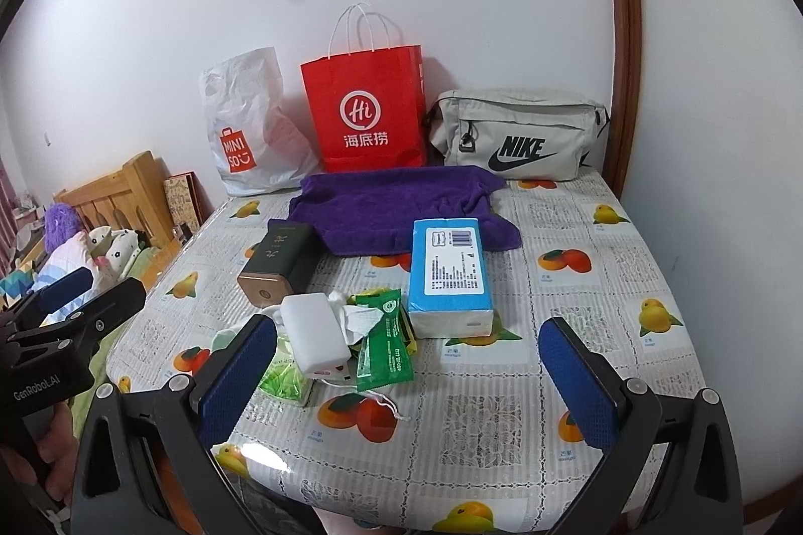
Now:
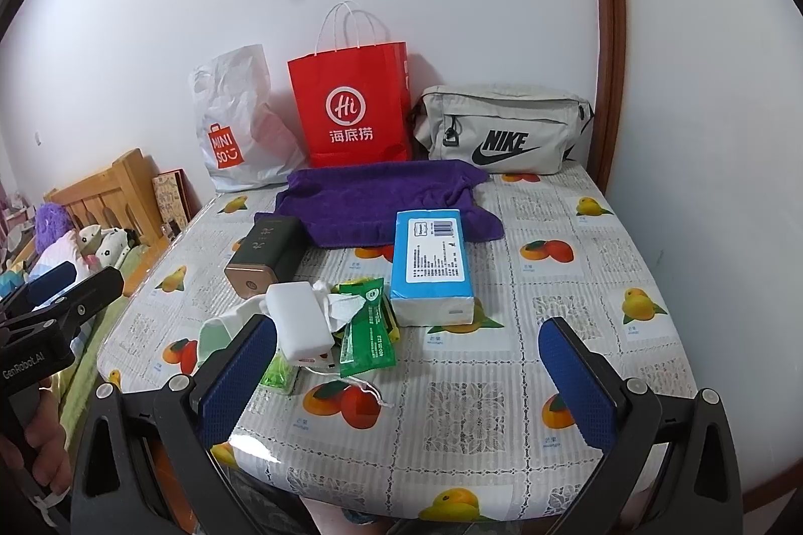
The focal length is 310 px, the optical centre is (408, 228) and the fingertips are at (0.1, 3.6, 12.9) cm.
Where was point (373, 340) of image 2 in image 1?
[390, 353]
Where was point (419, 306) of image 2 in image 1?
[437, 319]
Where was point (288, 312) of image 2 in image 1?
[303, 324]
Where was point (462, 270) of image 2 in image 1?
[481, 282]
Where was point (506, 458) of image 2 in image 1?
[522, 472]
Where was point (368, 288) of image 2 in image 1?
[385, 300]
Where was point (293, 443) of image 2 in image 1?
[307, 455]
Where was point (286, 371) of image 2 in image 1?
[301, 383]
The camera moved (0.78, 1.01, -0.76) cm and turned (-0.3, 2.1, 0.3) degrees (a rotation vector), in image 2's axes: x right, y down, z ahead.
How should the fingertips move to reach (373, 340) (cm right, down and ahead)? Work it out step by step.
Same point in image 1: (390, 353)
Lens distortion: too large to triangulate
Estimated depth ~ 29.1 cm
Right of the camera ~ -3.5 cm
Down from the camera ~ 11.0 cm
From the fingertips = (right, down, depth) - fingertips = (-3.5, 11.0, 29.1) - (0.1, 3.6, 12.9) = (-3.6, 7.4, 16.2) cm
Between the fingers? no
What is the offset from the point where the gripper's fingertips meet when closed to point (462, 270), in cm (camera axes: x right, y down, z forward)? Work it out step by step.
Same point in image 1: (481, 282)
Lens distortion: small
Without the rotation = (481, 282) rotated by (0.3, -2.1, -0.3) degrees = (469, 280)
Shift in y = 280 - 270 = 10 px
Pixels from centre = 280 - 228 = 52 px
Depth = (focal length * move down - pixels from centre * move ahead) / shift = (310 * 1.01 - 52 * (-0.76)) / 10 = (313.1 - (-39.52)) / 10 = 352.62 / 10 = 35.3 cm
Right of the camera = (x - centre x) * depth / focal length = (462 - 408) * 35.3 / 310 = 6.1 cm
Down from the camera = (y - centre y) * depth / focal length = (270 - 228) * 35.3 / 310 = 4.8 cm
From the fingertips = (right, down, depth) - fingertips = (6.1, 4.8, 35.3) - (0.1, 3.6, 12.9) = (6.0, 1.2, 22.4) cm
Between the fingers? no
